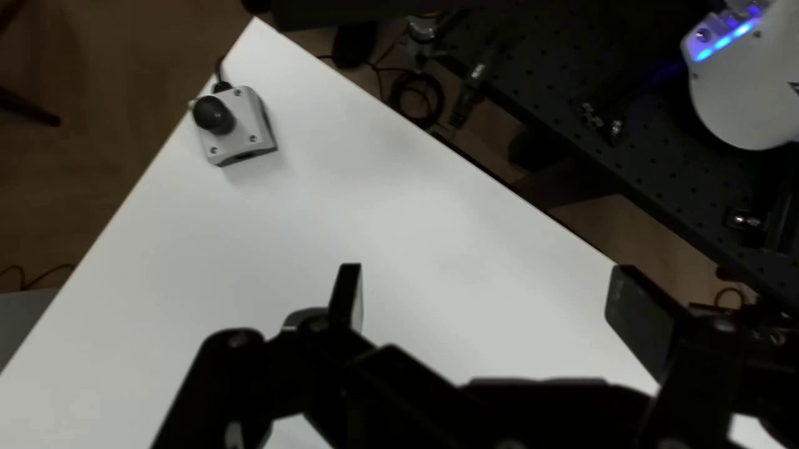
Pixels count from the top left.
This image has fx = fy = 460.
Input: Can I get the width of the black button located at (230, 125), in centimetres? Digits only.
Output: 4.7
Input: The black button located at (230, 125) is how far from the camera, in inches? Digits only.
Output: 21.0
